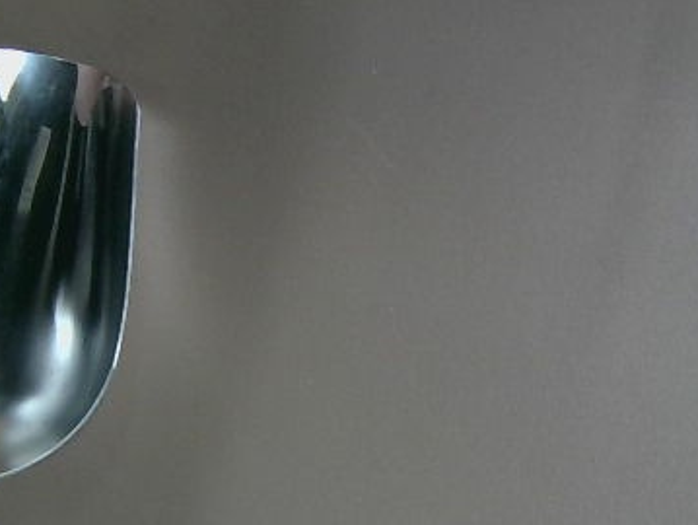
Q: the camera and the spot at <599, 347> less than 7 inches apart?
A: no
Q: the camera and the spot at <426, 144> less than 20 inches apart?
A: yes
Q: the camera and the spot at <179, 127> less than 9.5 inches apart?
A: no
